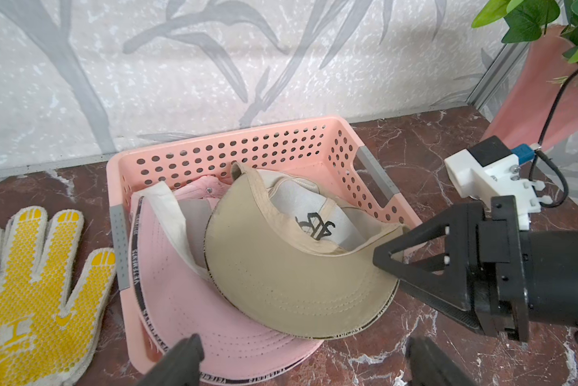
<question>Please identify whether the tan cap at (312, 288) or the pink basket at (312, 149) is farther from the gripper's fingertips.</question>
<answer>pink basket</answer>
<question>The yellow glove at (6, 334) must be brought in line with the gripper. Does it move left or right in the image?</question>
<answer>right</answer>
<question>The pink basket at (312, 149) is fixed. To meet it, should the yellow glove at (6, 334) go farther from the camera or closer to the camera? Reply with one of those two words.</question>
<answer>farther</answer>
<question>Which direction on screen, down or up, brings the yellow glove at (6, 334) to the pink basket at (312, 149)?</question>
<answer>up</answer>
